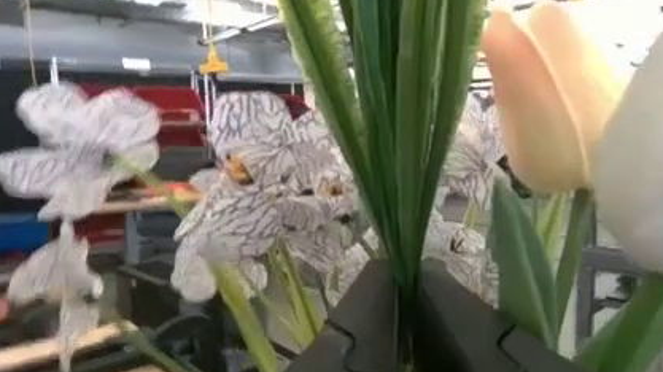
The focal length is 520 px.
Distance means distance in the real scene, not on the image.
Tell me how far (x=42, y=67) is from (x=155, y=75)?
753 mm

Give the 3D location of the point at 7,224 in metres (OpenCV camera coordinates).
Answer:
(-2.125, 0.256, 3.421)

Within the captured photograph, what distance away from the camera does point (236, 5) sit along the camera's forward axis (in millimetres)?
4170

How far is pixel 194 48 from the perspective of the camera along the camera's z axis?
13.528 feet

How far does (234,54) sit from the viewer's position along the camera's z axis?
4159 mm

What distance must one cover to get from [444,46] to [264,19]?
4.413 m

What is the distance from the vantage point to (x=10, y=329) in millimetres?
1568

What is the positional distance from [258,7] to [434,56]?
4.422 meters

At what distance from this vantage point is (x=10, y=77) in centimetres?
362.3

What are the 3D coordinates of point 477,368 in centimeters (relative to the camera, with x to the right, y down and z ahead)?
(1.8, 2.2, 6.2)

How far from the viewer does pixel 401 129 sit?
0.302 ft

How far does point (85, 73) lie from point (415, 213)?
419.7 centimetres

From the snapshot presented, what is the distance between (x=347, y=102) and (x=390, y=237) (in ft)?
0.088

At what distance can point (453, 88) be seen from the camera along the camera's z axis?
0.299ft

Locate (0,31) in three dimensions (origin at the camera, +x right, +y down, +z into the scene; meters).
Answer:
(-2.261, -1.062, 3.585)

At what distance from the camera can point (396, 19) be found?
9.0 centimetres

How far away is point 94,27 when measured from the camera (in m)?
3.814
